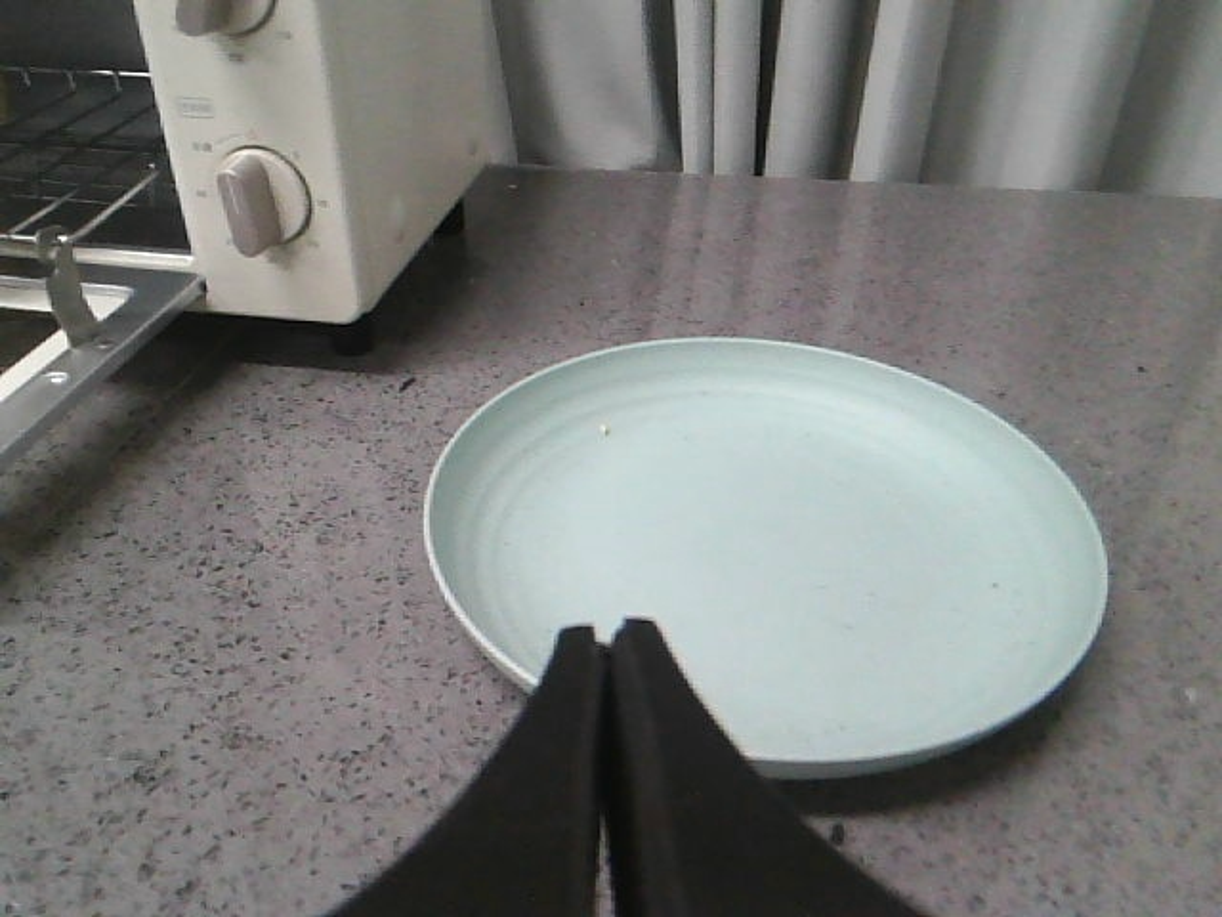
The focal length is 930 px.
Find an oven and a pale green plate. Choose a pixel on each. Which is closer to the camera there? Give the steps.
Oven: at (239, 157), depth ≈ 33.9 cm
Pale green plate: at (867, 568), depth ≈ 29.4 cm
Compare the depths: 29.4 < 33.9
Closer: pale green plate
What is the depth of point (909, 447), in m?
0.34
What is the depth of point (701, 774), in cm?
7.9
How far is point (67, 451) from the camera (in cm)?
34.4
